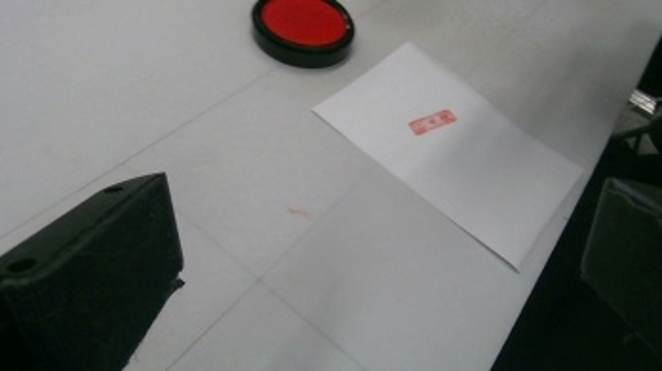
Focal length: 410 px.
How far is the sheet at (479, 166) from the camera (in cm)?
25.9
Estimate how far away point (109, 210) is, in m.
0.068
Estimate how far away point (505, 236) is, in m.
0.231
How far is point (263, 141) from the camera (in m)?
0.230
